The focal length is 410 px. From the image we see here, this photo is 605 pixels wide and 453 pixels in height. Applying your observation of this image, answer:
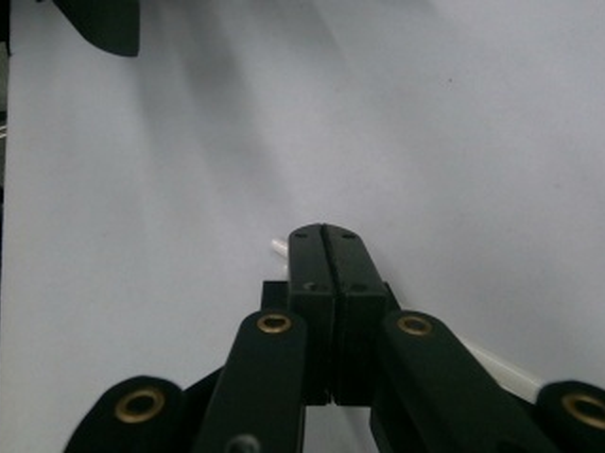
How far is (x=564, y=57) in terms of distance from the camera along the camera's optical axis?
14.7 centimetres

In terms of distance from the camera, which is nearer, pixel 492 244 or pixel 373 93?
pixel 492 244

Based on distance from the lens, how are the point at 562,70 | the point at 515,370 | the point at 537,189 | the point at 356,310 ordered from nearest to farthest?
the point at 356,310 < the point at 515,370 < the point at 537,189 < the point at 562,70

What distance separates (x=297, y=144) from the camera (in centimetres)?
14.0

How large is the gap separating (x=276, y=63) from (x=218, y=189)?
60mm

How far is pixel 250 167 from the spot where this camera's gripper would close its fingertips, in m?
0.043

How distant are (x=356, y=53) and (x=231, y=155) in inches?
2.49

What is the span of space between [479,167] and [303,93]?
0.065 meters

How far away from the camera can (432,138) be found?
0.447 ft

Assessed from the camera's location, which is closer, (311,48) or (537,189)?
(537,189)

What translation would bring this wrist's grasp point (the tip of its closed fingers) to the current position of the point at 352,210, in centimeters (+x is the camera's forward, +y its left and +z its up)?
(1.4, -1.3, 1.4)

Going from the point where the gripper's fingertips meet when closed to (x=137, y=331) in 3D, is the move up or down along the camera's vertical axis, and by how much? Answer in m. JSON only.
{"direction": "down", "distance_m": 0.021}

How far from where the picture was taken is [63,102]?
16.0 centimetres

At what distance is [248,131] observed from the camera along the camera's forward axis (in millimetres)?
144

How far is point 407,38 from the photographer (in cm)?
15.9

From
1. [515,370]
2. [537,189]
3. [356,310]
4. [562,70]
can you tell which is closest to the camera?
[356,310]

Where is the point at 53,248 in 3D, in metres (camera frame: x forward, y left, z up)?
(0.129, 0.081, -0.007)

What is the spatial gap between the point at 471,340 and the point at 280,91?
104mm

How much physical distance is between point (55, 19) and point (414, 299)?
202 mm

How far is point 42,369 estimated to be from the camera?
11.1 centimetres

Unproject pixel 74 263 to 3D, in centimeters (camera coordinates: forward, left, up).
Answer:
(12.6, 7.2, -1.2)

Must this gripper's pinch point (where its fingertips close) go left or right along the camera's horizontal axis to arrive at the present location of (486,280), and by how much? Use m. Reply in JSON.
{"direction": "right", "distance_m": 0.047}

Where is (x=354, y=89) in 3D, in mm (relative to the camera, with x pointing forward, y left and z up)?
(149, -19, 49)

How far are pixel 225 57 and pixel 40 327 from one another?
0.118m

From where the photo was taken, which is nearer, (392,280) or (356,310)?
(356,310)

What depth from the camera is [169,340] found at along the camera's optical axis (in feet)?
0.368

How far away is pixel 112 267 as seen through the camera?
0.407 ft
